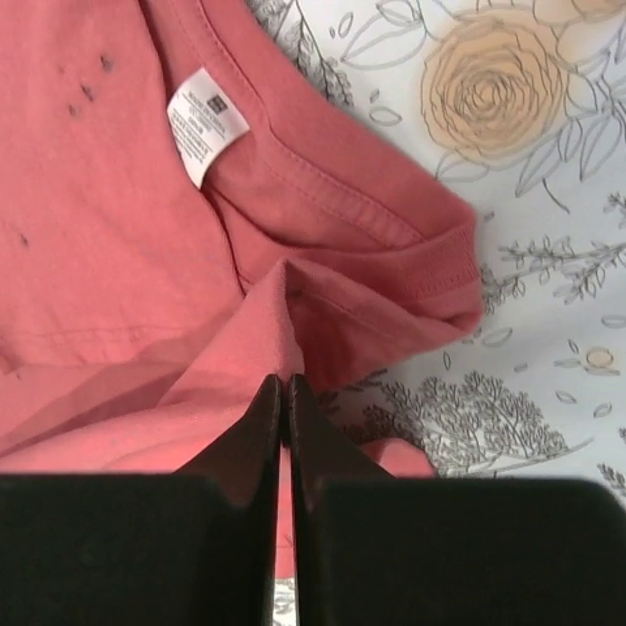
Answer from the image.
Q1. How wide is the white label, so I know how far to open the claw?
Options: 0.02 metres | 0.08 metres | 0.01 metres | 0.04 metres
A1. 0.02 metres

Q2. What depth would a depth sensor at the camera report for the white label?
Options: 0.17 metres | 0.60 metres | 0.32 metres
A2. 0.17 metres

